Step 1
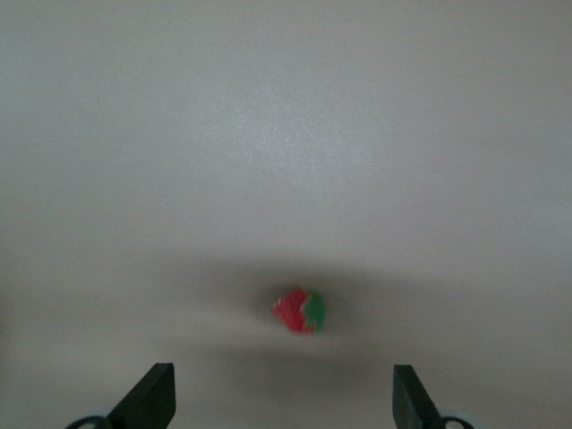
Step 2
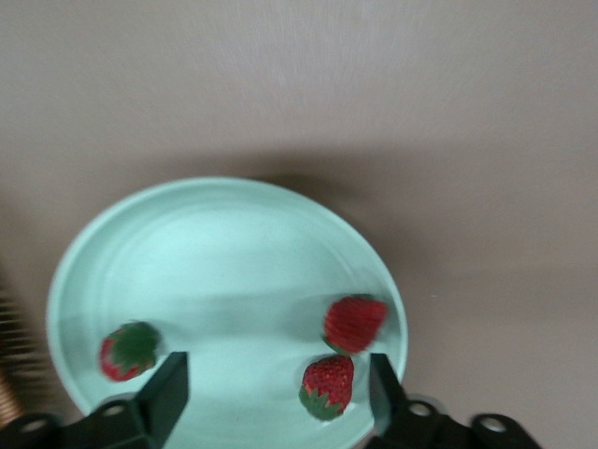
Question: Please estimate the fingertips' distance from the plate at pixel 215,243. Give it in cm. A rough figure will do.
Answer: 8 cm.

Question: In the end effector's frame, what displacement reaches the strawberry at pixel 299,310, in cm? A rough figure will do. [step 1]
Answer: 0 cm right, 0 cm up, 8 cm forward.

